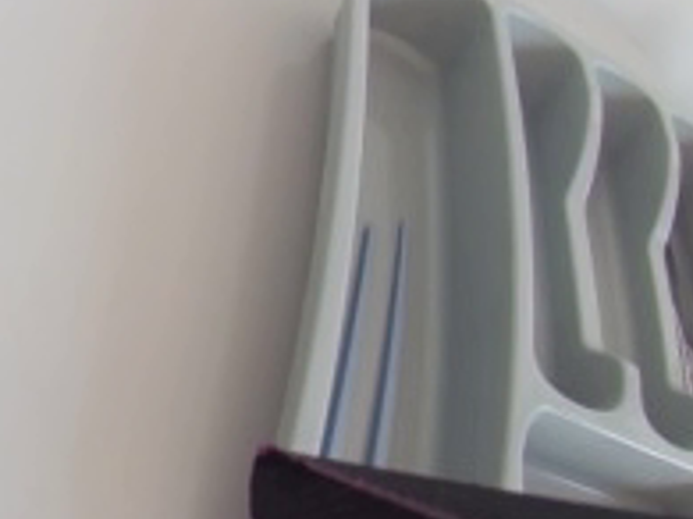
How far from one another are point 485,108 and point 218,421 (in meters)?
0.21

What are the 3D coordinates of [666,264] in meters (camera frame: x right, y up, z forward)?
(0.196, -0.003, 0.461)

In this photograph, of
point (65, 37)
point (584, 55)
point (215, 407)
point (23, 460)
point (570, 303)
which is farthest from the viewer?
point (584, 55)

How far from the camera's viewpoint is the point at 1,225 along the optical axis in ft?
0.90

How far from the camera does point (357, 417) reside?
306mm

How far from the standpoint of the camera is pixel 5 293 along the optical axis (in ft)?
0.85

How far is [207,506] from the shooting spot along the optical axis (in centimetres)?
25.9

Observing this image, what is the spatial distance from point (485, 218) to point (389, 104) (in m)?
0.10

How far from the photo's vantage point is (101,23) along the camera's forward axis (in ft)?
1.17

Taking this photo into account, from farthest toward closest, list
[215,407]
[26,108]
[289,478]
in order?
[26,108] → [215,407] → [289,478]

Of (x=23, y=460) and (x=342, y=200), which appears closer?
(x=23, y=460)

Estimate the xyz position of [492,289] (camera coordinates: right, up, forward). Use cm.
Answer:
(6.1, -1.2, 33.1)

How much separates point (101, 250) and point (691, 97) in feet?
2.27

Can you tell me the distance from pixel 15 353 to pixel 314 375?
0.10 m

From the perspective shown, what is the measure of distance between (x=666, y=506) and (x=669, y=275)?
6.20 inches

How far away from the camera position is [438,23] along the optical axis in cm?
43.3

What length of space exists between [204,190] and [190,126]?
0.04 meters

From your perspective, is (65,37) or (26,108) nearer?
(26,108)

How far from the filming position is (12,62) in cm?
31.7

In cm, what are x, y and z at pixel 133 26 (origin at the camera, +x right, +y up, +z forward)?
(-9.7, 11.2, 36.5)

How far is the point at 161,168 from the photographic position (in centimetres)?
32.5

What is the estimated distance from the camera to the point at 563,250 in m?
0.40

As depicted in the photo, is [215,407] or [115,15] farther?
[115,15]
